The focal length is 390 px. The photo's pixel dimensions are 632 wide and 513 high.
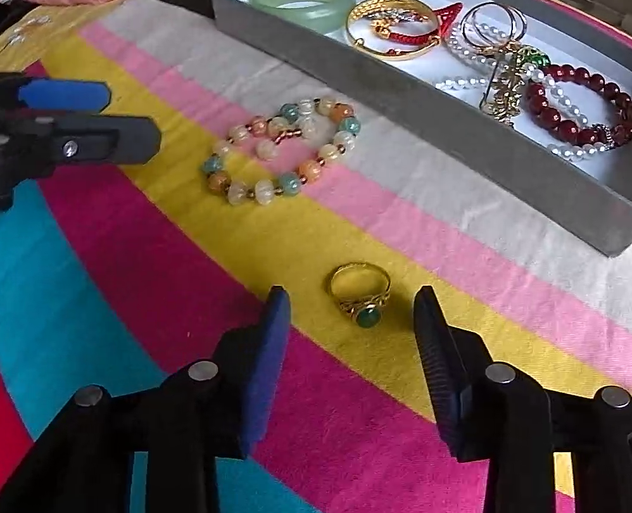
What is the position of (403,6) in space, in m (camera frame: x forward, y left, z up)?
(0.220, -0.057, 0.168)

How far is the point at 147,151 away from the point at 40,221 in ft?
0.28

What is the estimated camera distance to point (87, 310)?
137 millimetres

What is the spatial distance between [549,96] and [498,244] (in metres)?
0.11

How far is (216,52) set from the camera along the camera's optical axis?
0.751ft

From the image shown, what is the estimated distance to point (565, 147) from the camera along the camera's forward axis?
0.16 m

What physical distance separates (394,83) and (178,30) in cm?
20.0

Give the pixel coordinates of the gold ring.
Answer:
[360,292]

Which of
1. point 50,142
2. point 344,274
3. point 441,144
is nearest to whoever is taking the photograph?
point 50,142

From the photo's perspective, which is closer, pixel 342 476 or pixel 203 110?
pixel 342 476

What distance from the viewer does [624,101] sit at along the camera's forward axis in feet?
0.54

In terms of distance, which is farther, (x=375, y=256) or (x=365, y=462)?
(x=375, y=256)

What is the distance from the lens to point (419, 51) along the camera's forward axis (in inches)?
7.99

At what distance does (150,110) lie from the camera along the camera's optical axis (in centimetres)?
20.1

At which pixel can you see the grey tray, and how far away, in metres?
(413, 114), 0.166 metres

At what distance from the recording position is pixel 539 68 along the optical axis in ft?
0.60

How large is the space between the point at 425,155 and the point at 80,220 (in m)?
0.17

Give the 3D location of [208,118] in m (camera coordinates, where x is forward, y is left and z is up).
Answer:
(0.191, 0.058, 0.071)

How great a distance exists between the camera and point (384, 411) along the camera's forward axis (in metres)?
0.11
